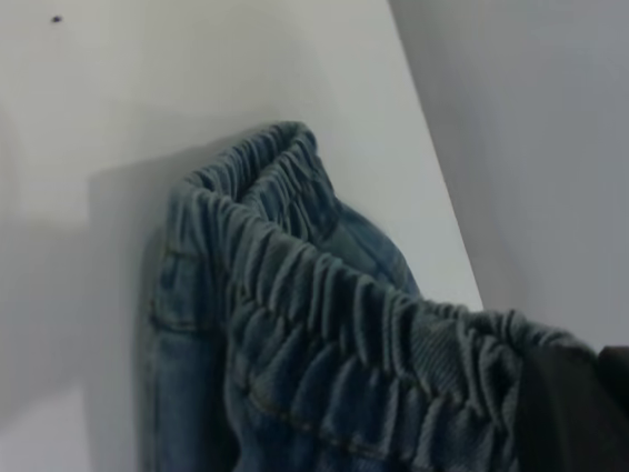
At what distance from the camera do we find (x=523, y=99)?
0.40 m

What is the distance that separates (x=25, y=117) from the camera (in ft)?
0.69

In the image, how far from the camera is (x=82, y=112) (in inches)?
8.80

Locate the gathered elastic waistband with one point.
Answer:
[325,291]

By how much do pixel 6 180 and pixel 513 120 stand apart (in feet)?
0.99

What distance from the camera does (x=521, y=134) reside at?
16.30 inches

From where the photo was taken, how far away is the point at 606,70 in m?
0.37

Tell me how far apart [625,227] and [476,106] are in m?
0.11

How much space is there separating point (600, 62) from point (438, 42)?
0.297ft

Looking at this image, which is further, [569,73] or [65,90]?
[569,73]

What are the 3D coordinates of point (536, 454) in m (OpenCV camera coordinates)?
(0.029, 0.028, 0.088)

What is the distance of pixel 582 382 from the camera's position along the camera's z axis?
106mm

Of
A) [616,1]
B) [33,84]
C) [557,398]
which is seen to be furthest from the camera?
[616,1]

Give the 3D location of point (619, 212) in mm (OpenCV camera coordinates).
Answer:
(177, -14, 398)

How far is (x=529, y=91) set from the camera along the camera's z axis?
0.40 m

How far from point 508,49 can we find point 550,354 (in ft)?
1.03

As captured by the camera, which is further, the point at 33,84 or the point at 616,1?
the point at 616,1

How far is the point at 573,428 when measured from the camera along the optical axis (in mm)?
93
